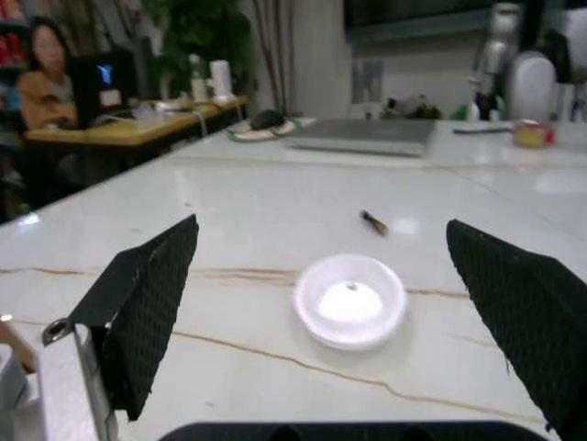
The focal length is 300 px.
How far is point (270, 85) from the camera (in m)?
2.778
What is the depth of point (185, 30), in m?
2.337
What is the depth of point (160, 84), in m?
2.720
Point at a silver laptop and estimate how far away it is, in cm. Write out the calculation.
Location: (383, 137)
Edge pixels: (283, 138), (428, 138)
Span in the image = 428 - 283 = 145 px
Actual span: about 30.4 cm
Depth = focal length * actual span / span in the image = 300 * 30.4 / 145 = 62.9 cm
